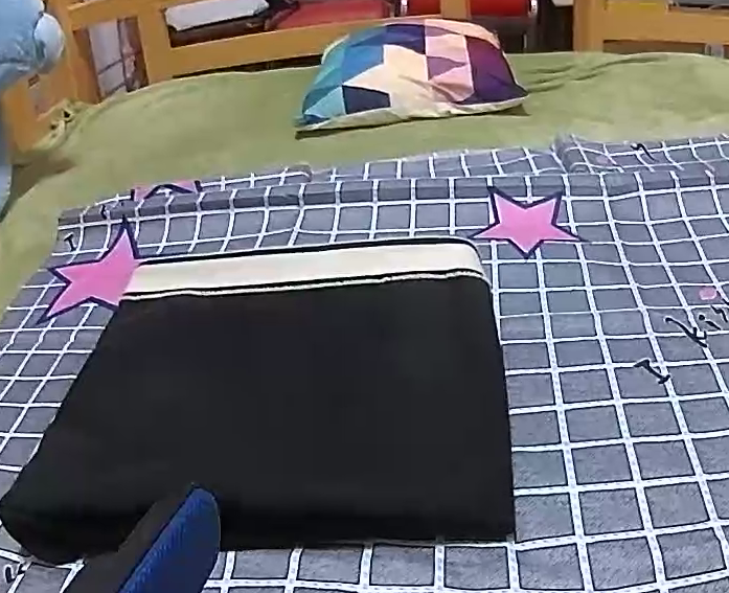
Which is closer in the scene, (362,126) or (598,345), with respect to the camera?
(598,345)

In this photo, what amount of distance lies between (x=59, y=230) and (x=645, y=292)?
71.1cm

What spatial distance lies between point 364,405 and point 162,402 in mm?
152

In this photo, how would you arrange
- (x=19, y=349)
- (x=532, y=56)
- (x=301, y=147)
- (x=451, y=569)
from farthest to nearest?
(x=532, y=56), (x=301, y=147), (x=19, y=349), (x=451, y=569)

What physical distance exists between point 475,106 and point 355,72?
0.669ft

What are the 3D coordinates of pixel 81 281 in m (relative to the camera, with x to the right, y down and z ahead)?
(-0.333, -0.018, 0.703)

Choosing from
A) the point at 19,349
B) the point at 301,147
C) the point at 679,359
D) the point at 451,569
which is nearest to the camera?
the point at 451,569

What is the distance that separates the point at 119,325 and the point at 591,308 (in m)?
0.41

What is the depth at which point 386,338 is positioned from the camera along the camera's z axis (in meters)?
0.46

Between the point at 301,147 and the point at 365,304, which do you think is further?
the point at 301,147

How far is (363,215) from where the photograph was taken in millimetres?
718

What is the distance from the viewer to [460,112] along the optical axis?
0.98m

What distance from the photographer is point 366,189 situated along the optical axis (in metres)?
0.73

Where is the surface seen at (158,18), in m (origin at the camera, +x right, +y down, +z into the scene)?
(-0.469, -0.595, 1.266)

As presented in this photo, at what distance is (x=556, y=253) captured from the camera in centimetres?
61.5

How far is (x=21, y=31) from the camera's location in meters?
0.86

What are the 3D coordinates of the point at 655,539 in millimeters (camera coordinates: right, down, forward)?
(169, 146, 336)

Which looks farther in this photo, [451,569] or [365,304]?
[365,304]

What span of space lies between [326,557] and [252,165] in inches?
26.90

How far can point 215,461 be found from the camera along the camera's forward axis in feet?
1.31

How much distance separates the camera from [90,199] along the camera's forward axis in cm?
92.5

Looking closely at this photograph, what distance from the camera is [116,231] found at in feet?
2.54

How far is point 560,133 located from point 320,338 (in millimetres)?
561
